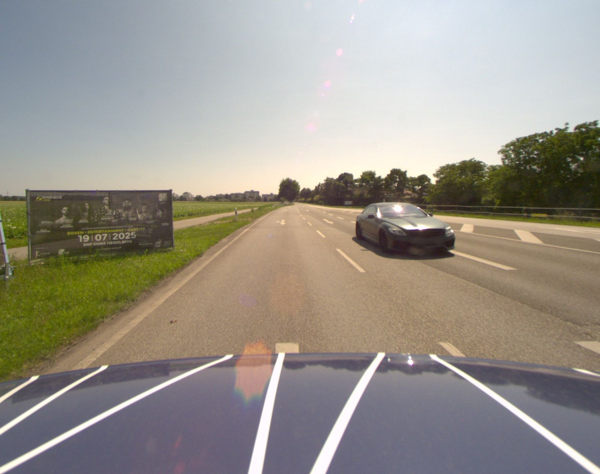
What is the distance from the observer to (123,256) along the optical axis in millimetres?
7985

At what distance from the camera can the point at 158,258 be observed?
8.28 m

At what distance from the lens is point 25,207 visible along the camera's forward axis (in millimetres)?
6773

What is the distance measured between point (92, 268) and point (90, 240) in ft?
3.67

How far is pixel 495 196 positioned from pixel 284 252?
222ft

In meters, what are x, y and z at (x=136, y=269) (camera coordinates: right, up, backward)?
(-4.04, -0.78, -7.11)

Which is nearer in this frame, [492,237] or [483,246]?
[483,246]

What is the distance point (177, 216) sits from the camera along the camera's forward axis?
27826mm

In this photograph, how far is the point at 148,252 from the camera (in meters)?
8.41

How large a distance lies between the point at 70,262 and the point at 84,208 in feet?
4.59

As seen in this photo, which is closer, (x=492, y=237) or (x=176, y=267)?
(x=176, y=267)

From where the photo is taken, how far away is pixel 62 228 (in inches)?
285

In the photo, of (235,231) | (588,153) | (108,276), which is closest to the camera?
(108,276)

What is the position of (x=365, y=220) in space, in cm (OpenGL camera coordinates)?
(229, 62, -1083)

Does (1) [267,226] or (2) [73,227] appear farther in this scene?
(1) [267,226]

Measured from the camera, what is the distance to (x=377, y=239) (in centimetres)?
971

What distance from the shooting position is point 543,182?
51.3 m

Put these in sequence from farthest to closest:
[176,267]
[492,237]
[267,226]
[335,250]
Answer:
[267,226], [492,237], [335,250], [176,267]

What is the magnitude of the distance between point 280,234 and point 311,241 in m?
2.80

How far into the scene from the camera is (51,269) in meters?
6.60

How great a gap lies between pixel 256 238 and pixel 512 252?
9.14 metres

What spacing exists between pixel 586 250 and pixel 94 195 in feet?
46.4

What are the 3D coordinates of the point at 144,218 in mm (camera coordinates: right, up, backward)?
(-4515, 548, -8193)
